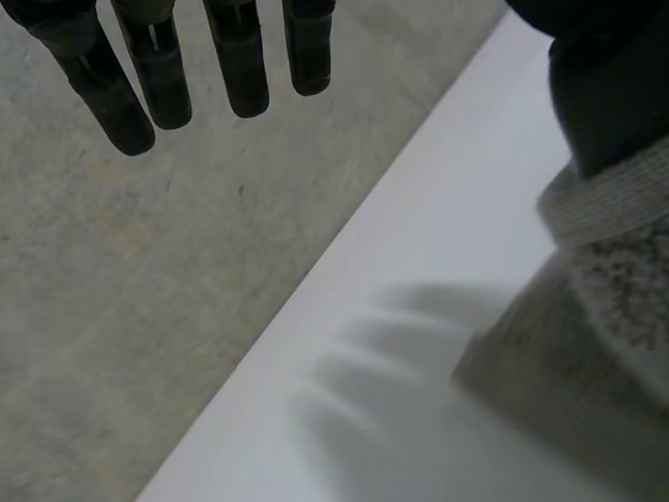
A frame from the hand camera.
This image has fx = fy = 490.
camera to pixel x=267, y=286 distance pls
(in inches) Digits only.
18.0
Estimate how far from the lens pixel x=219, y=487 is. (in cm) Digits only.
28.1
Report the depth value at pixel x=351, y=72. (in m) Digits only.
0.498
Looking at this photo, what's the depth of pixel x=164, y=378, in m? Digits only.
0.421
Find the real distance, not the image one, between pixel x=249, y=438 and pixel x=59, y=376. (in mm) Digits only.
201
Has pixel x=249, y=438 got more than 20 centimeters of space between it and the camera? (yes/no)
Yes.
